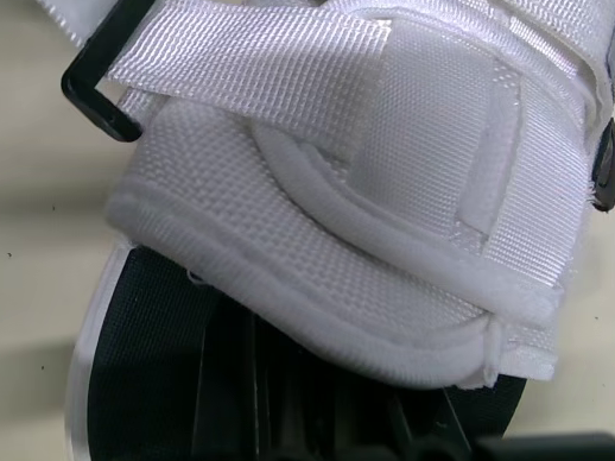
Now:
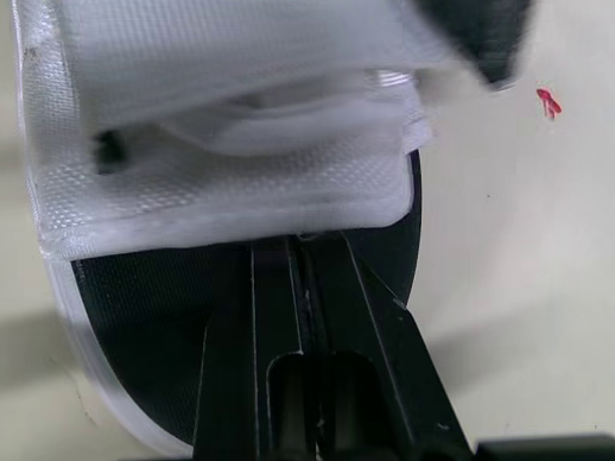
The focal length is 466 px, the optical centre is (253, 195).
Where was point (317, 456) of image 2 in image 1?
on the gripper
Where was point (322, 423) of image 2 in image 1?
on the gripper
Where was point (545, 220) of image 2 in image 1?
out of view
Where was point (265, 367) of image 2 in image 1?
on the gripper
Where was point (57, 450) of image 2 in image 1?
out of view
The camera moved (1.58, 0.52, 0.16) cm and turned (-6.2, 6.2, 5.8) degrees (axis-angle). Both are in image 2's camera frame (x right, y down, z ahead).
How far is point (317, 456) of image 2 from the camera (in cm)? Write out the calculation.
In image 1: it moves with the camera, so can't triangulate
Estimated depth ≈ 6.2 cm
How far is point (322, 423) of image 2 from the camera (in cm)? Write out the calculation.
In image 1: it moves with the camera, so can't triangulate
Estimated depth ≈ 6.4 cm
